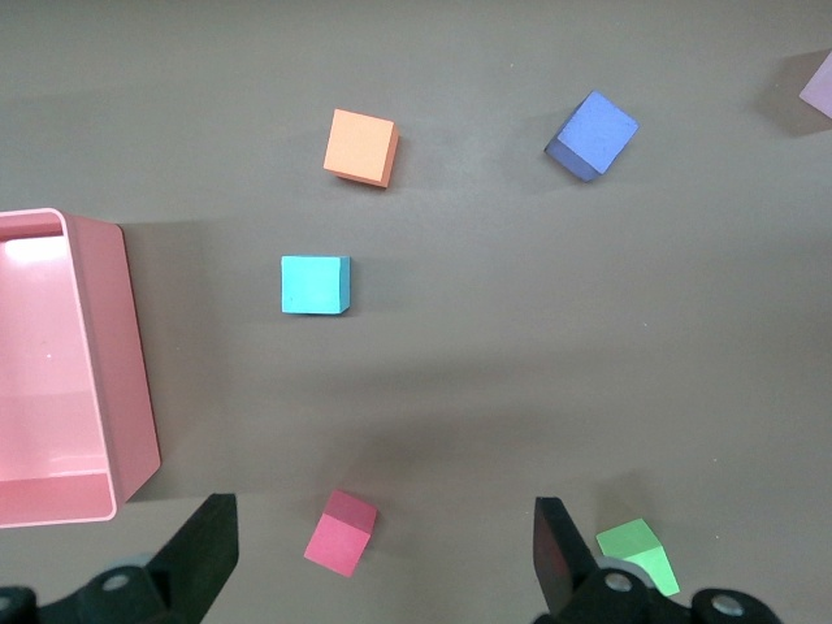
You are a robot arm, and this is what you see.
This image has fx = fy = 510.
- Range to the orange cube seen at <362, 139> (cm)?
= 50.2
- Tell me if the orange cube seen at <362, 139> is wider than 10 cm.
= No.
